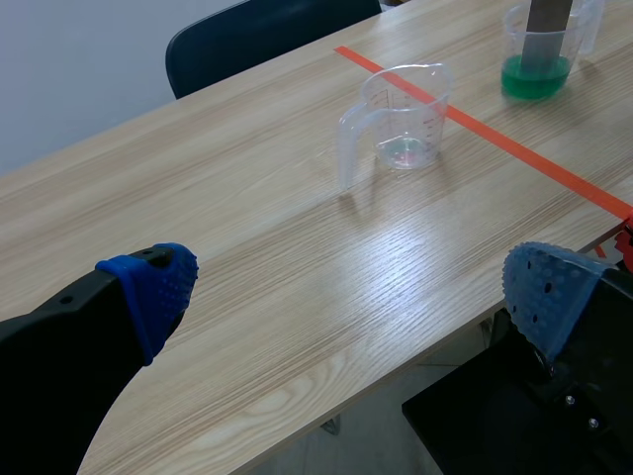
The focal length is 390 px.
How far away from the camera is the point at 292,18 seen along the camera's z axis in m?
0.726

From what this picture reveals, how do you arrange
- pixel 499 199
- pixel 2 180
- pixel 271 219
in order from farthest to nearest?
1. pixel 2 180
2. pixel 271 219
3. pixel 499 199

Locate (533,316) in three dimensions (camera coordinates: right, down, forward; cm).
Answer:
(5.0, 1.7, 9.1)

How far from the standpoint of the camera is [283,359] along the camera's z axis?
32.2 centimetres

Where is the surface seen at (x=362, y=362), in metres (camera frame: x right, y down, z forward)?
(0.034, 0.093, 0.308)

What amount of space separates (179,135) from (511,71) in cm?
46.5

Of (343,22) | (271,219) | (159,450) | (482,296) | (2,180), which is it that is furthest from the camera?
(343,22)

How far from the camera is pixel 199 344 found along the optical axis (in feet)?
1.133

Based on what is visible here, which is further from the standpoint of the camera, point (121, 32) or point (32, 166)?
point (121, 32)

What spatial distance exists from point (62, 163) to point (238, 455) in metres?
0.543

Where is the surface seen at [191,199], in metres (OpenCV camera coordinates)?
(-0.158, -0.058, 0.481)

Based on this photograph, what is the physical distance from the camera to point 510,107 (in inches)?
18.97

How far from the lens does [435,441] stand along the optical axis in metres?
0.472

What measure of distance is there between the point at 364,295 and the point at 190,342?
0.531 ft

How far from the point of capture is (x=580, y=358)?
0.256 feet

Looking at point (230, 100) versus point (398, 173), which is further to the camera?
point (230, 100)

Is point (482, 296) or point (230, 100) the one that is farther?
point (230, 100)

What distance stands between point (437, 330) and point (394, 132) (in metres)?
0.207

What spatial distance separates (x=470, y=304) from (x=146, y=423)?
0.917 ft

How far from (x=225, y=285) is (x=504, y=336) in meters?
0.380

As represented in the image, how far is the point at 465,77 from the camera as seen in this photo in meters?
0.545

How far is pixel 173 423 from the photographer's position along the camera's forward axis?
0.304 metres

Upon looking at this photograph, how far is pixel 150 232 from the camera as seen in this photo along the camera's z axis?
17.93 inches
